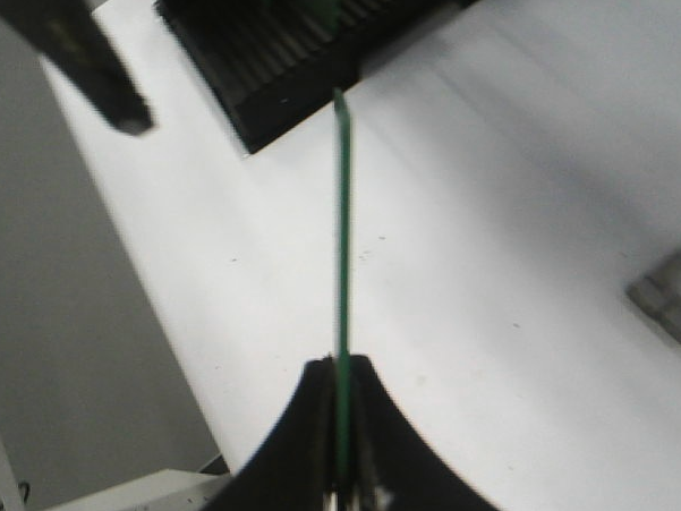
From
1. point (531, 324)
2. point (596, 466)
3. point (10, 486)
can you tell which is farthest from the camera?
point (10, 486)

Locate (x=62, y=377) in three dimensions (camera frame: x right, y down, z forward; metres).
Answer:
(-0.565, 0.249, 1.136)

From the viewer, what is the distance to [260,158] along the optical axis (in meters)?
0.387

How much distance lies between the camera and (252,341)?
32.8 centimetres

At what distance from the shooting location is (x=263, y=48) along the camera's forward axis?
0.385m

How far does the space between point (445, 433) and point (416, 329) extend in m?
0.055

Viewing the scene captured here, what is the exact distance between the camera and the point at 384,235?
335mm

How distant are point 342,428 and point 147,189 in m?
0.347

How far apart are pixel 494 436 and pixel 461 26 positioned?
0.273m

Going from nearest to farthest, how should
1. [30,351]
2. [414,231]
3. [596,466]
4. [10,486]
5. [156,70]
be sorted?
[596,466] → [414,231] → [156,70] → [10,486] → [30,351]

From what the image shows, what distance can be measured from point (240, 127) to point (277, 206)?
66mm

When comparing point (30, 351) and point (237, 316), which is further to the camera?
point (30, 351)

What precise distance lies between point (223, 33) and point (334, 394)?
1.227ft

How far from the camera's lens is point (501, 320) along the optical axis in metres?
0.295

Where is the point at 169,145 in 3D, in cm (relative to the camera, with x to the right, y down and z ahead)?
(-12.8, -8.2, 41.5)

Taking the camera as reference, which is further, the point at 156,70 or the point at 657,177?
the point at 156,70

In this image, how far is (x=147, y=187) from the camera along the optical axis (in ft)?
1.322

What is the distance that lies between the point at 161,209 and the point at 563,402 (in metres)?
0.280

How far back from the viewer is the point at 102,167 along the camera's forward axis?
0.424m

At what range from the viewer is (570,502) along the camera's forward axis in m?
0.253

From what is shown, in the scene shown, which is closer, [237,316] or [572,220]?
[572,220]

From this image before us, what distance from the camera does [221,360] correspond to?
1.074 feet

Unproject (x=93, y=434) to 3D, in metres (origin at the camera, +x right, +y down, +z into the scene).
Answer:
(-0.481, 0.348, 1.091)
